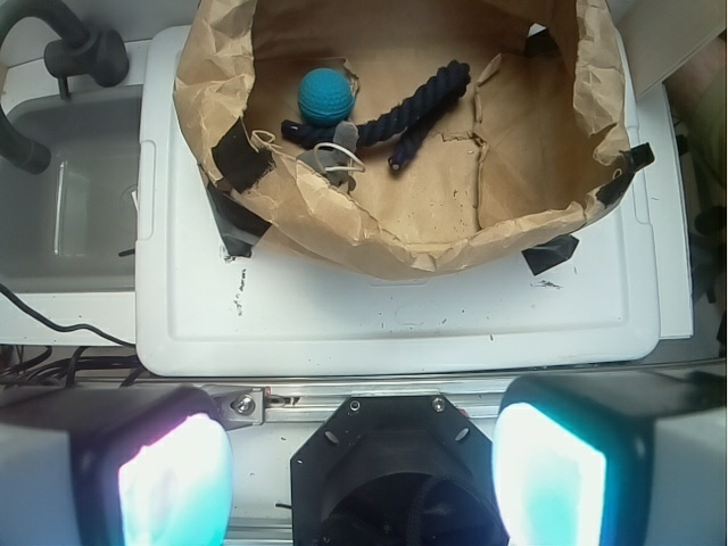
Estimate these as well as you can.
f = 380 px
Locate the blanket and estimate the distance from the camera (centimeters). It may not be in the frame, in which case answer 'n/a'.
n/a
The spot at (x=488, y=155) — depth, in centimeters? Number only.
29.7
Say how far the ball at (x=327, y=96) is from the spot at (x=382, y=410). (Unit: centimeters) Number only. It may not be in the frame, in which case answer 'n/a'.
23.1
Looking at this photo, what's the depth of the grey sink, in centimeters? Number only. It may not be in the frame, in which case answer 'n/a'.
36.1
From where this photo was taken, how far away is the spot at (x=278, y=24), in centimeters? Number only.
28.5
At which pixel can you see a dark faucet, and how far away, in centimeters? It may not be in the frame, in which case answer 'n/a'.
(x=80, y=51), 28.5 cm
